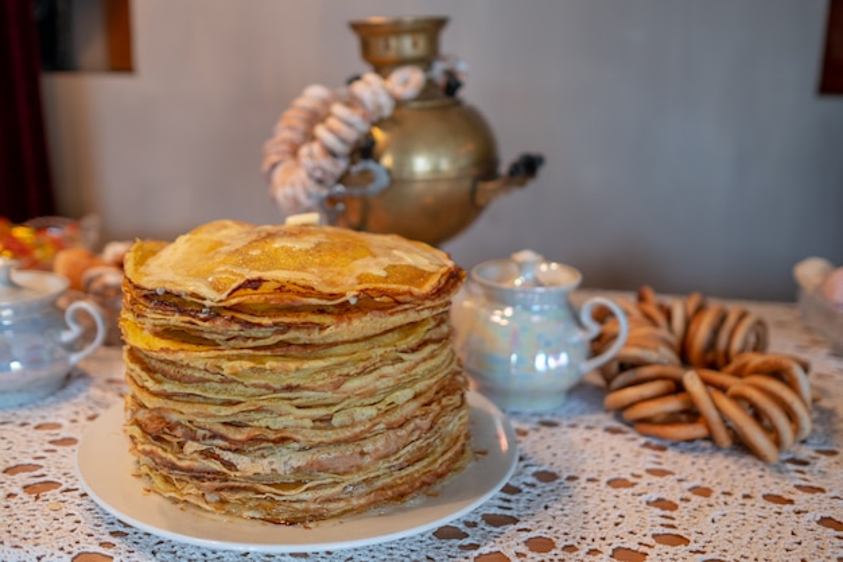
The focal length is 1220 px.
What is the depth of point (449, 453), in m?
0.80
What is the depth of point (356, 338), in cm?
75.0
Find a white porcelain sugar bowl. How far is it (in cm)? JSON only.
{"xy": [528, 332], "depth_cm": 93.8}
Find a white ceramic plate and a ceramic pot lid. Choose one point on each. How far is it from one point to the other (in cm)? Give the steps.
White ceramic plate: pixel (275, 538), depth ≈ 73.1 cm
Ceramic pot lid: pixel (527, 272), depth ≈ 95.1 cm
Gap in the image plane ≈ 23.4 cm
Depth gap = 95.1 - 73.1 = 22.0 cm
Total distance = √(gap in the image plane² + depth gap²) = √(23.4² + 22.0²) = 32.1 cm
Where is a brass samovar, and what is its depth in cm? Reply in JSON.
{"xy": [420, 147], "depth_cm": 110.0}
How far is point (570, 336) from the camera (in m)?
0.95
